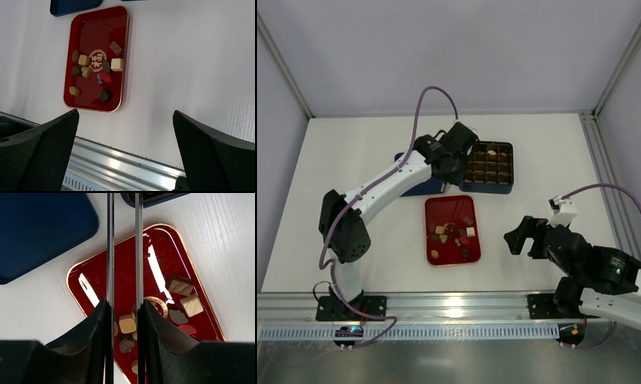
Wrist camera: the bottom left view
### need distance the blue lid at pixel (21, 207) to pixel (198, 203)
I need it in inches.
9.2 inches

### Has the blue lid at pixel (21, 207) got more than 4 inches of space between it and the camera?
yes

### Estimate the camera's range to pixel (53, 320). I need it in inches.
13.3 inches

### How far is pixel (51, 242) away from pixel (148, 293) (inches)?
6.1 inches

### How much is the distance from pixel (67, 277) to pixel (189, 202) (inches)?
7.5 inches

